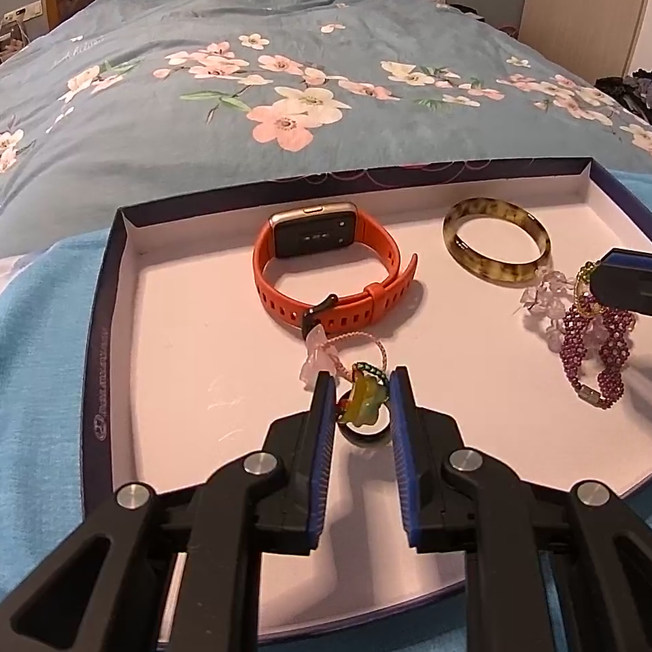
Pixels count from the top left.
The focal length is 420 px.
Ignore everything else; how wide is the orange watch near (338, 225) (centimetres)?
Around 6.7 centimetres.
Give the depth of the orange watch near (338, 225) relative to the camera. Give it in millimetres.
Around 197 millimetres.
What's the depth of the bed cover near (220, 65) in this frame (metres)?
Around 0.520 metres.
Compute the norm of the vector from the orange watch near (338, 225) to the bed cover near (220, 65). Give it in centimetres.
Around 46.4 centimetres.
